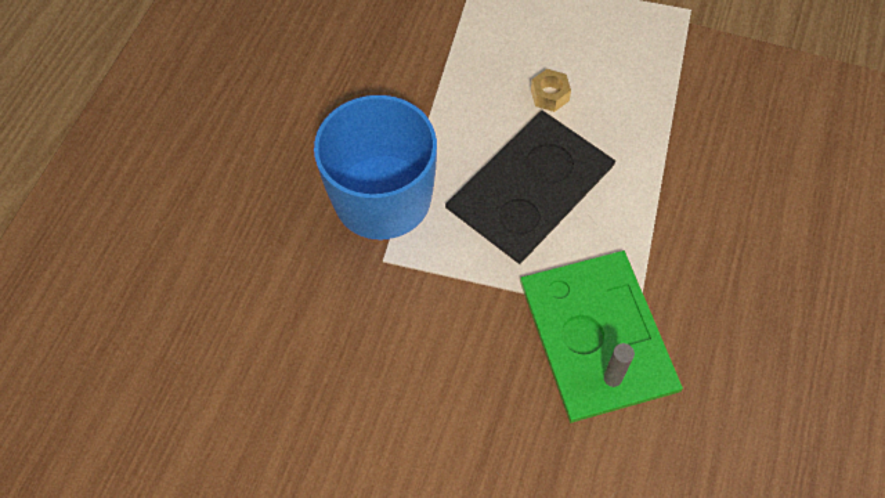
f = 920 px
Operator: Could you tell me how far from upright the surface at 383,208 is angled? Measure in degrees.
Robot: 3 deg
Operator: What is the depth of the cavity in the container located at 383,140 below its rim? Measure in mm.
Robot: 76 millimeters
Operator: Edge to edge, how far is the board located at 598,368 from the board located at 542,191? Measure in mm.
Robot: 15 millimeters
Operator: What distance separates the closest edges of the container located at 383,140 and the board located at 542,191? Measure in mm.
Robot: 12 millimeters
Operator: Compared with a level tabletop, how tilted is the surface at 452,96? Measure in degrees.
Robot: 0 deg
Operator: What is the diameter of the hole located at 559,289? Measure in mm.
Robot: 17 millimeters
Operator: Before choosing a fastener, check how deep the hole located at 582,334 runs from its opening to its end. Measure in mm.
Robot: 7 millimeters
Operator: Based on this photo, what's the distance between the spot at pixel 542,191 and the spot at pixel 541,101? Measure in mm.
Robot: 94 millimeters
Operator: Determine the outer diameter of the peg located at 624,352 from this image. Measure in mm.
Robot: 15 millimeters
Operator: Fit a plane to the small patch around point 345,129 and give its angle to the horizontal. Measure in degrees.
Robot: 87 deg
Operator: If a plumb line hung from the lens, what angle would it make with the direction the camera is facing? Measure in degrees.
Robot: 28 deg
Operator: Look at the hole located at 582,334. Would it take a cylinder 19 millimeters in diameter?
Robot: yes
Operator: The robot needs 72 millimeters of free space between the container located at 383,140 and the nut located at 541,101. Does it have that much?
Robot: yes
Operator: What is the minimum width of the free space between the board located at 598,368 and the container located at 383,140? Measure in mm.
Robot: 98 millimeters
